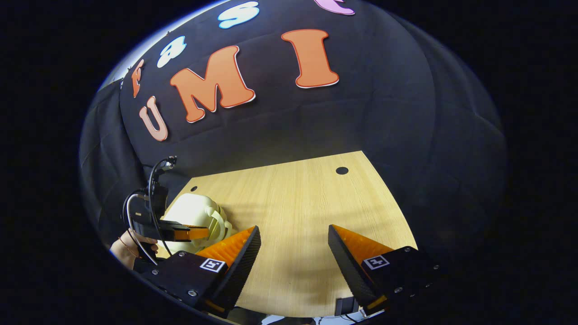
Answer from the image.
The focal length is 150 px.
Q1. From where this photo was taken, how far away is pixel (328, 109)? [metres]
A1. 0.55 m

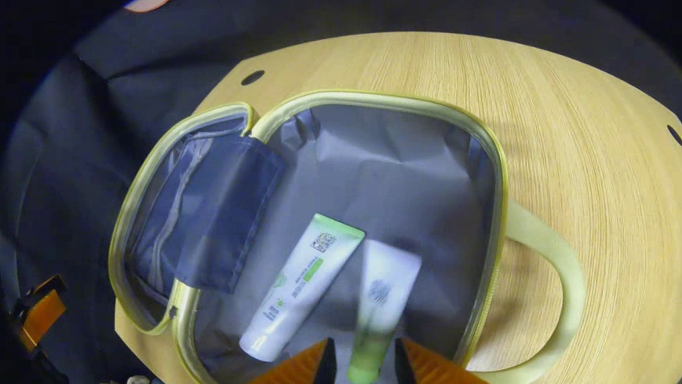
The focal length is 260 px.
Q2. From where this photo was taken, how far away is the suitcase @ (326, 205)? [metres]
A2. 0.25 m

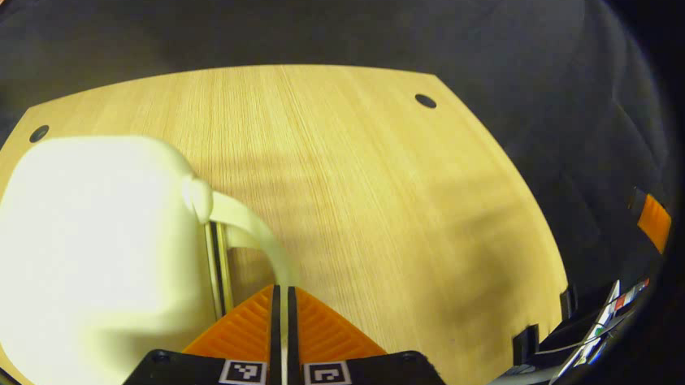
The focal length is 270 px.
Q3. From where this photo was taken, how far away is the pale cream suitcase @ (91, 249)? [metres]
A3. 0.10 m

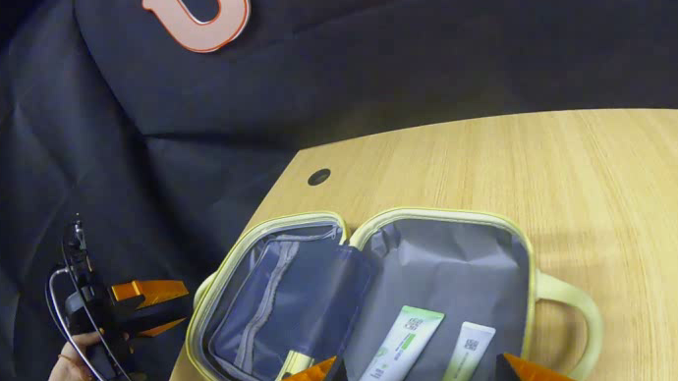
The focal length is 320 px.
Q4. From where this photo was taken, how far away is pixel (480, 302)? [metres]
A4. 0.31 m

